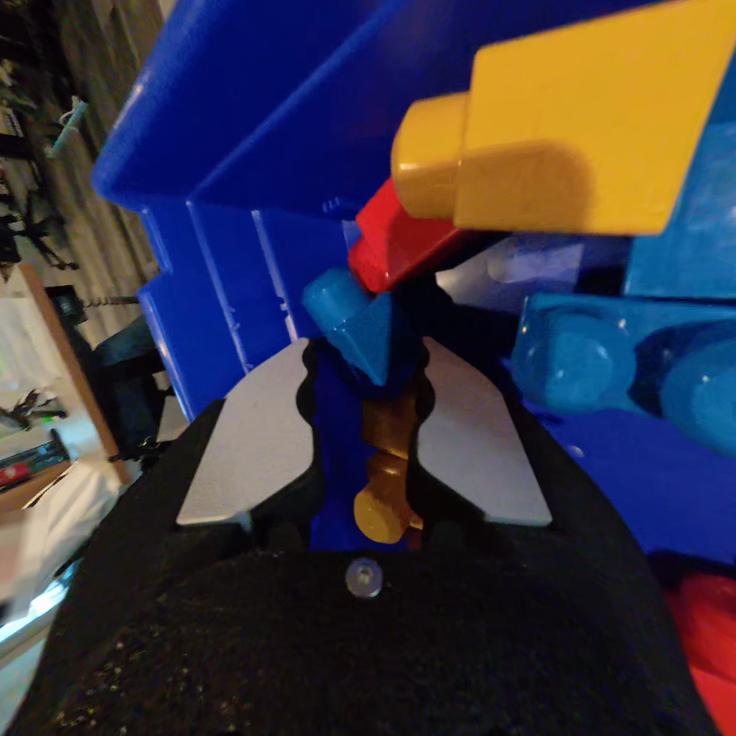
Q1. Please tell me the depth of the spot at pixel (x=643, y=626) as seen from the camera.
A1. 4.9 cm.

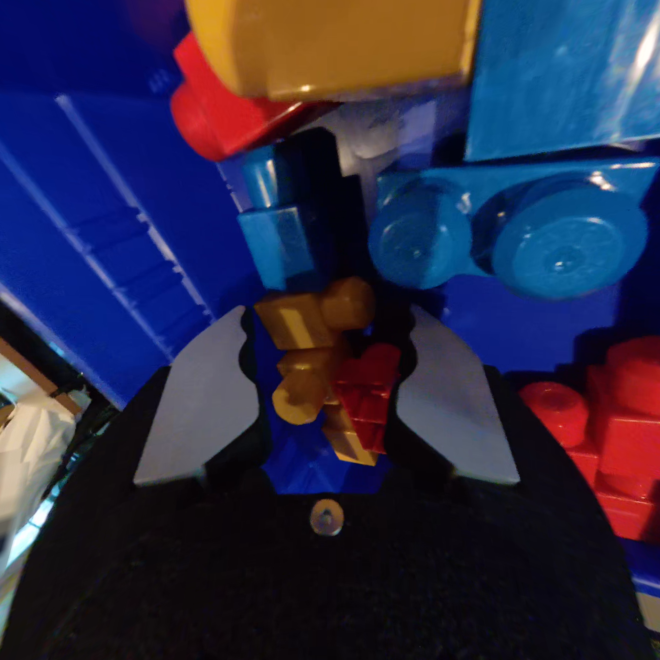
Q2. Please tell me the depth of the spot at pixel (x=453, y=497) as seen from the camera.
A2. 6.3 cm.

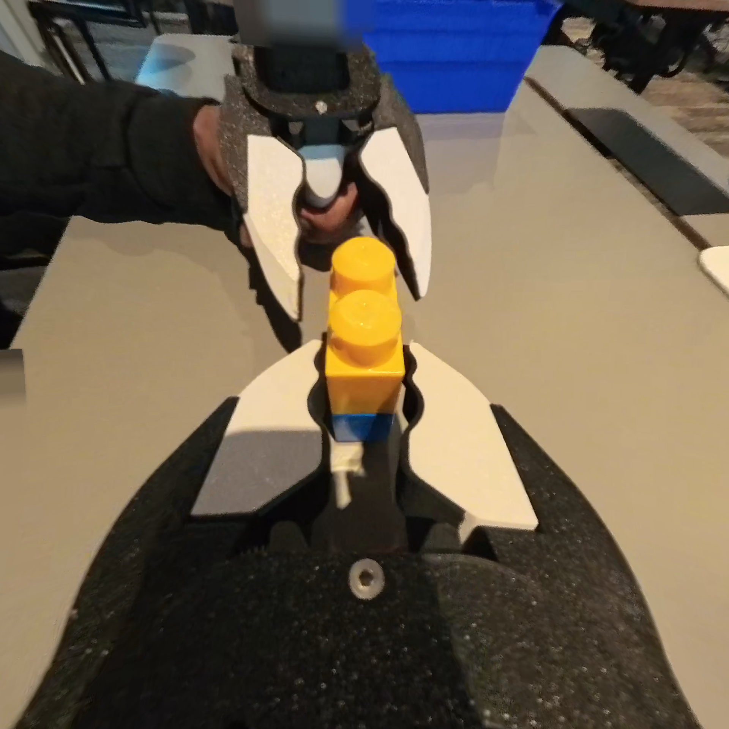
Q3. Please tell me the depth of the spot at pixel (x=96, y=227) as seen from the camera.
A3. 26.3 cm.

